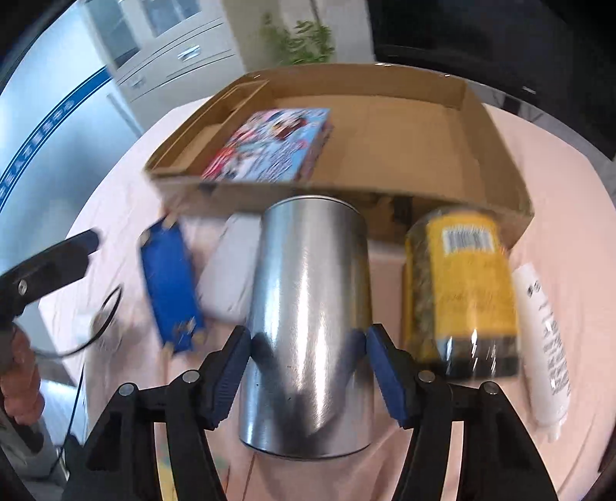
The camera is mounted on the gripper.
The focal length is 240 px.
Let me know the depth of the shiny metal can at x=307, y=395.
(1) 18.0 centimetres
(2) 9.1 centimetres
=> (2)
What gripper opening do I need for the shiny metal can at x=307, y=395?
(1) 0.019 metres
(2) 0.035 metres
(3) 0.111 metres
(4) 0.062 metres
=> (4)
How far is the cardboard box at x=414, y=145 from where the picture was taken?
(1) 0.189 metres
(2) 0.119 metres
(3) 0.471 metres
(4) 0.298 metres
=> (4)
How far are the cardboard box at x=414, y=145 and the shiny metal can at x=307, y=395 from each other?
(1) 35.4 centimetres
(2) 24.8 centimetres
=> (1)
